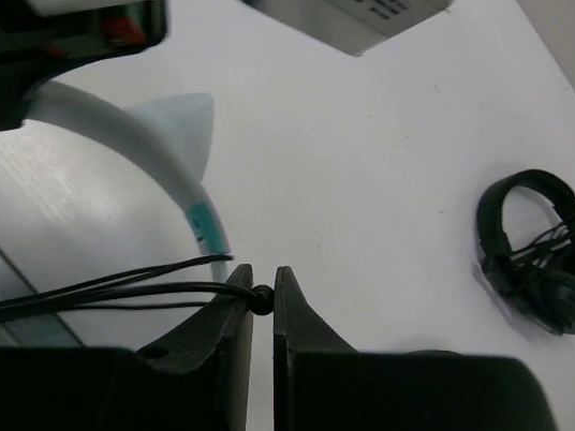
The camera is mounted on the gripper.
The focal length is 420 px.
### What distance separates the black headphones at [545, 254] from the camera?
Options: 12.0 inches | 17.9 inches
17.9 inches

### Along the viewing direction, how far away is the spot at pixel [270, 346]?
Options: 1.8 inches | 3.0 inches
3.0 inches

### please estimate depth for the spot at pixel [530, 85]
Options: 22.8 inches | 13.7 inches
22.8 inches

